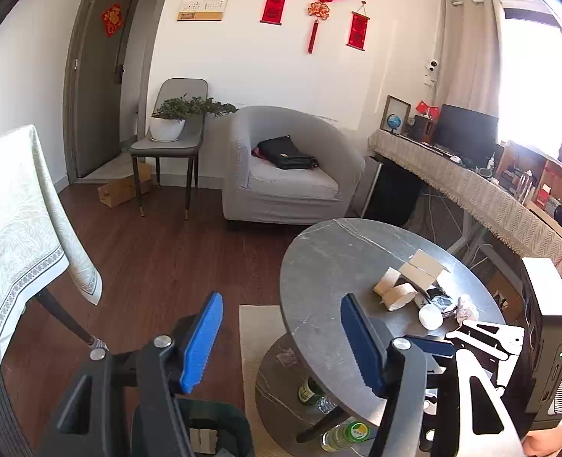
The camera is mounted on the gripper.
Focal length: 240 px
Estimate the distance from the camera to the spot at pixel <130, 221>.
It's 1178 mm away.

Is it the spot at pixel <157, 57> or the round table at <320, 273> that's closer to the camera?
The round table at <320, 273>, I think.

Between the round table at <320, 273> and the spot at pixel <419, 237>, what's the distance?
Somewhere around 340 mm.

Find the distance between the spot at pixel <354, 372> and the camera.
It's about 205 mm away.

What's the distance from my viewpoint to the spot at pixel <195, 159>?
About 1466 mm.

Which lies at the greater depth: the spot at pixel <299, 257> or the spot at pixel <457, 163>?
The spot at pixel <457, 163>, by depth.

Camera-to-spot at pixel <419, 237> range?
It's 512 mm away.

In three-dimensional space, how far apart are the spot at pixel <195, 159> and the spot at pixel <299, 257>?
Close to 1361 mm.

